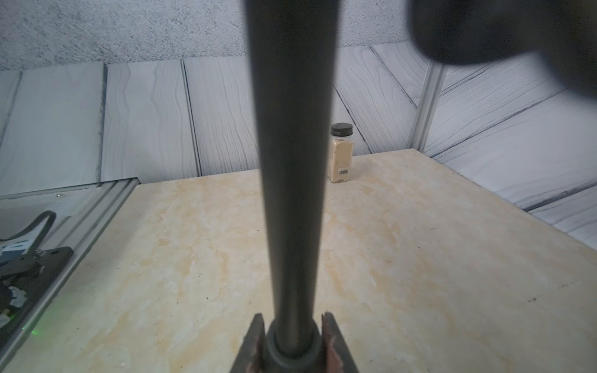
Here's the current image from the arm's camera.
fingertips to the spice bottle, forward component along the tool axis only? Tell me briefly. I'd say 0.347 m.
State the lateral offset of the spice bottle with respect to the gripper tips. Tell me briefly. 0.086 m to the right.
